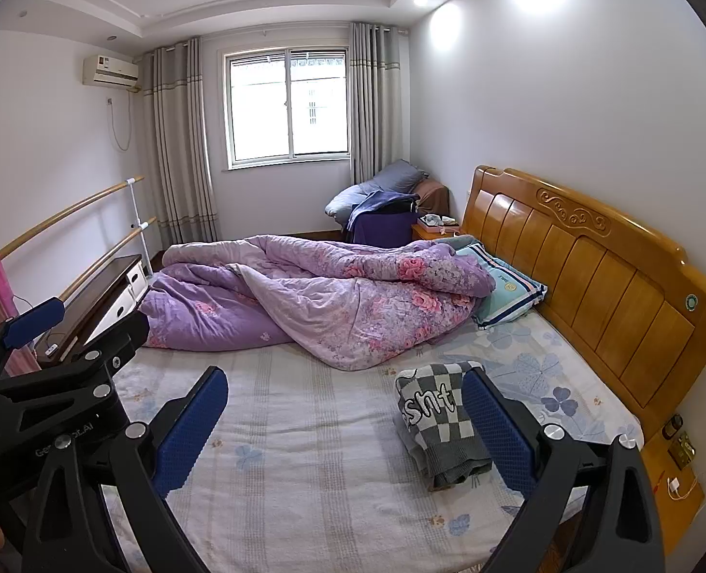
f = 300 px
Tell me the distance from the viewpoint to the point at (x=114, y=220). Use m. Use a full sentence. The point at (x=114, y=220) lies at roughly 2.19 m from the camera.
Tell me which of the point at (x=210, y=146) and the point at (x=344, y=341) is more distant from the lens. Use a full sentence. From the camera's viewpoint, the farther of the point at (x=210, y=146) and the point at (x=344, y=341) is the point at (x=210, y=146).
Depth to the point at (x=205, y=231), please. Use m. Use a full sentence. As far as I can tell, the point at (x=205, y=231) is 3.16 m from the camera.
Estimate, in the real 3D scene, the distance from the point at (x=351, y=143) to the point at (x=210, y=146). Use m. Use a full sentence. The estimated distance from the point at (x=210, y=146) to the point at (x=351, y=143) is 1.60 m.
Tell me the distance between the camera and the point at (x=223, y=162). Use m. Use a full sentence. The z-distance from the camera to the point at (x=223, y=162) is 2.95 m.
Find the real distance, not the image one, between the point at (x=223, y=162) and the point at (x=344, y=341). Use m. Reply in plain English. Straight-line distance, the point at (x=223, y=162) to the point at (x=344, y=341): 2.84 m.
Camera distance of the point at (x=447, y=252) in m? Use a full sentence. The point at (x=447, y=252) appears at a camera distance of 1.22 m.
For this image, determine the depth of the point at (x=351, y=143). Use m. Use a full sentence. The range from the camera to the point at (x=351, y=143) is 3.05 m.
